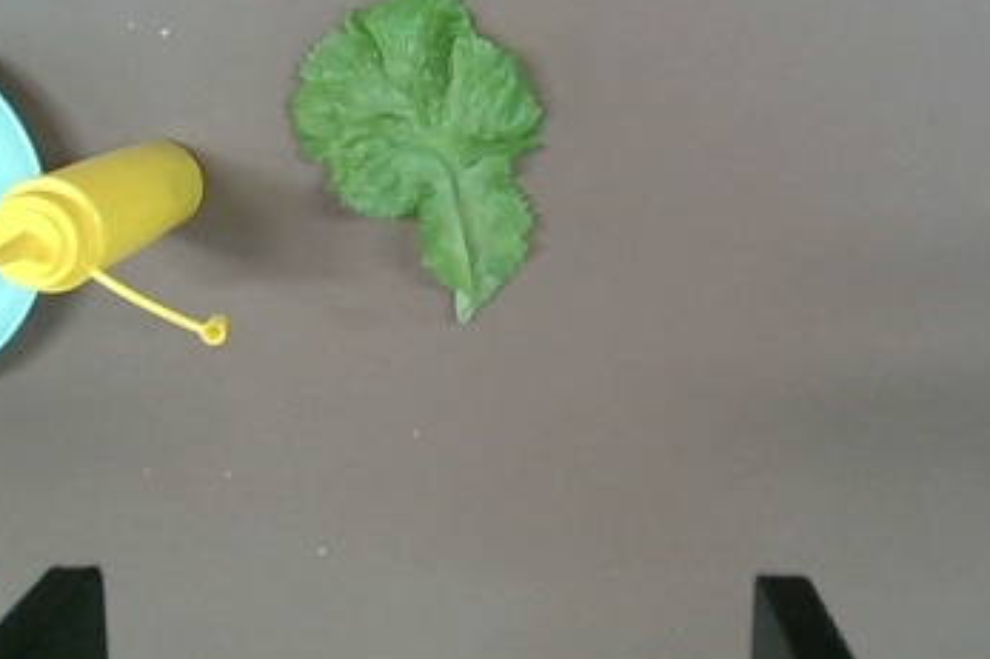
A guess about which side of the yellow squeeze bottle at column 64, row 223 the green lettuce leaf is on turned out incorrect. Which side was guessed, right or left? left
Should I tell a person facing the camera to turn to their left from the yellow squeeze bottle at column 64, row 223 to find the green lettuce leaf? yes
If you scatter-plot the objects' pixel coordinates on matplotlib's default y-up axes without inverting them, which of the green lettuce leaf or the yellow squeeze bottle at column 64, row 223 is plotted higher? the yellow squeeze bottle
